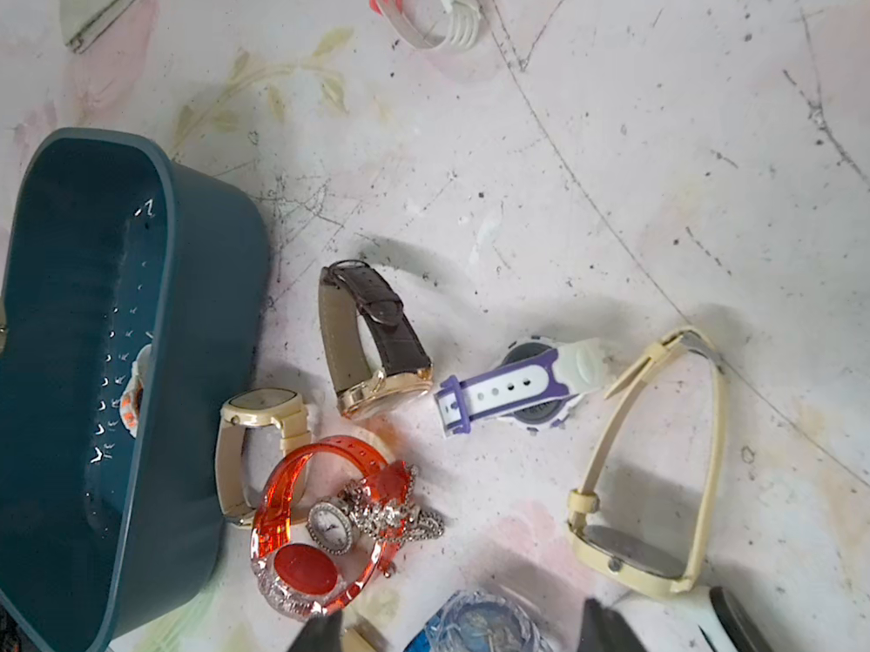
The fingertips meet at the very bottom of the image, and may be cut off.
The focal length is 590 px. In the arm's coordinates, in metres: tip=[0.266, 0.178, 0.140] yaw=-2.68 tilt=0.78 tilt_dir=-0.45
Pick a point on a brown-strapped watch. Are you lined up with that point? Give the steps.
Brown-strapped watch: at (355, 292)
Spot straight below the gripper: (649, 514)
Gap right in the image ≈ -0.108 m
Gap up in the image ≈ 0.076 m
Image right, in the arm's axes = (cos(yaw), sin(yaw)) = (cos(-2.68), sin(-2.68)) = (-0.895, -0.445)
Image up, in the arm's axes = (-sin(yaw), cos(yaw)) = (0.445, -0.895)
Move = gap right × image right + gap up × image up = -0.108 × (-0.895, -0.445) + 0.076 × (0.445, -0.895) = (0.130, -0.020) m
Goal = tip + move = (0.266, 0.178) + (0.130, -0.020) = (0.396, 0.158) m
Distance to move = √(0.130² + (-0.020)²) = 0.132 m
Lined up (within 0.02 m)? 0.132 ≥ 0.02, so no
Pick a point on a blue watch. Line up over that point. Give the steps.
Blue watch: at (483, 637)
Spot straight below the gripper: (649, 514)
Gap right in the image ≈ -0.053 m
Gap up in the image ≈ -0.042 m
Image right, in the arm's axes = (cos(yaw), sin(yaw)) = (cos(-2.68), sin(-2.68)) = (-0.895, -0.445)
Image up, in the arm's axes = (-sin(yaw), cos(yaw)) = (0.445, -0.895)
Move = gap right × image right + gap up × image up = -0.053 × (-0.895, -0.445) + (-0.042) × (0.445, -0.895) = (0.029, 0.061) m
Goal = tip + move = (0.266, 0.178) + (0.029, 0.061) = (0.295, 0.239) m
Distance to move = √(0.029² + 0.061²) = 0.068 m
Lined up already (within 0.02 m)? 0.068 ≥ 0.02, so no
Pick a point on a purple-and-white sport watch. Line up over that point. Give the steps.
Purple-and-white sport watch: at (547, 373)
Spot straight below the gripper: (649, 514)
Gap right in the image ≈ -0.023 m
Gap up in the image ≈ 0.044 m
Image right, in the arm's axes = (cos(yaw), sin(yaw)) = (cos(-2.68), sin(-2.68)) = (-0.895, -0.445)
Image up, in the arm's axes = (-sin(yaw), cos(yaw)) = (0.445, -0.895)
Move = gap right × image right + gap up × image up = -0.023 × (-0.895, -0.445) + 0.044 × (0.445, -0.895) = (0.040, -0.029) m
Goal = tip + move = (0.266, 0.178) + (0.040, -0.029) = (0.306, 0.149) m
Distance to move = √(0.040² + (-0.029)²) = 0.049 m
Lined up already (within 0.02 m)? 0.049 ≥ 0.02, so no
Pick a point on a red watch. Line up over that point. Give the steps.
Red watch: at (309, 582)
Spot straight below the gripper: (649, 514)
Gap right in the image ≈ -0.139 m
Gap up in the image ≈ -0.038 m
Image right, in the arm's axes = (cos(yaw), sin(yaw)) = (cos(-2.68), sin(-2.68)) = (-0.895, -0.445)
Image up, in the arm's axes = (-sin(yaw), cos(yaw)) = (0.445, -0.895)
Move = gap right × image right + gap up × image up = -0.139 × (-0.895, -0.445) + (-0.038) × (0.445, -0.895) = (0.107, 0.096) m
Goal = tip + move = (0.266, 0.178) + (0.107, 0.096) = (0.373, 0.274) m
Distance to move = √(0.107² + 0.096²) = 0.144 m
Lined up already (within 0.02 m)? 0.144 ≥ 0.02, so no
